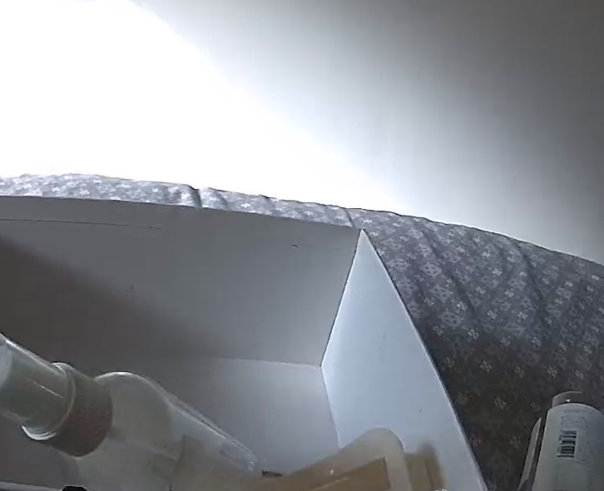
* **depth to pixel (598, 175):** 48 in
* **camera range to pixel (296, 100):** 45 in
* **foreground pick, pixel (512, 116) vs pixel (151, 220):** pixel (151, 220)
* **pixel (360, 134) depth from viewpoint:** 47 in
